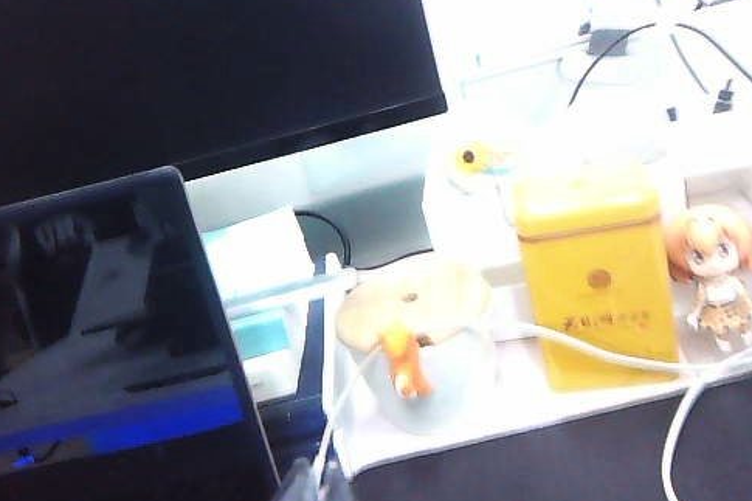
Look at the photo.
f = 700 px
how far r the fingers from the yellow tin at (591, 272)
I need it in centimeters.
35.8 centimeters.
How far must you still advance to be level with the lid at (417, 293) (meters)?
0.304 meters.
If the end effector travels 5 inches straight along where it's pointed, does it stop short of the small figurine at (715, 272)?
Yes.
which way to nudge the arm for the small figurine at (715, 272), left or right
Right.
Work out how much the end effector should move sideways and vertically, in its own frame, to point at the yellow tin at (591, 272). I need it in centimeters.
12.5 centimeters right; 18.0 centimeters down.
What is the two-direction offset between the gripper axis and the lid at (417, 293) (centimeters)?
2.1 centimeters right; 21.6 centimeters down.
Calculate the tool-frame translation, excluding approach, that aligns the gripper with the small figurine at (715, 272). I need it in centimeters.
20.6 centimeters right; 18.8 centimeters down.
